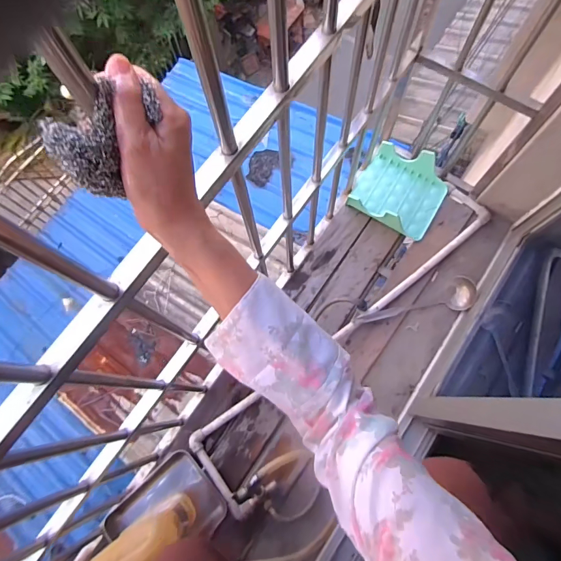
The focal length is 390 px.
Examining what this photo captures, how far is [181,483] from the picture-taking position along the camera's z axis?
3.362 feet

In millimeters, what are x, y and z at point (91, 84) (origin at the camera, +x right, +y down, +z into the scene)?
(-120, -125, 246)

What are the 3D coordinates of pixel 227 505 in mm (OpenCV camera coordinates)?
(-132, 558, 958)

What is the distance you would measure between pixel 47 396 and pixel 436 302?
96.4 centimetres

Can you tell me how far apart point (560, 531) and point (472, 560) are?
1445 millimetres

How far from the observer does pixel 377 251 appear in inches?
44.28

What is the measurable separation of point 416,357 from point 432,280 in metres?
0.225

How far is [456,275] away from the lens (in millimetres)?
1079

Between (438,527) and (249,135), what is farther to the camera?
(249,135)

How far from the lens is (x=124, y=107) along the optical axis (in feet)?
0.855

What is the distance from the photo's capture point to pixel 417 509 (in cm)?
24.7

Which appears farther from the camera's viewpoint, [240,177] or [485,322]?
[485,322]

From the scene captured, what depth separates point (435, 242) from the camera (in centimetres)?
111.6

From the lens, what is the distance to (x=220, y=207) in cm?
92.4

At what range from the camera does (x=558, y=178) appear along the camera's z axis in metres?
0.891

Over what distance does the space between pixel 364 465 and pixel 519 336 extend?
937 millimetres

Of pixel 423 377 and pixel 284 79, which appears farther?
pixel 423 377

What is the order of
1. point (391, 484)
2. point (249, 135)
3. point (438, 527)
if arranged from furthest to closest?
point (249, 135), point (391, 484), point (438, 527)

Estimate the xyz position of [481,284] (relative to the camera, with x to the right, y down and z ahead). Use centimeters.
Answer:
(53.7, 1.1, 103.3)

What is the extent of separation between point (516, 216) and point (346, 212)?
0.468 metres

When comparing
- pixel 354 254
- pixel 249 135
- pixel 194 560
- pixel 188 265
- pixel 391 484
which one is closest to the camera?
pixel 391 484

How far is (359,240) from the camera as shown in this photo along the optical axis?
1.136 m

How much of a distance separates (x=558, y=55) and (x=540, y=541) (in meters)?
1.710
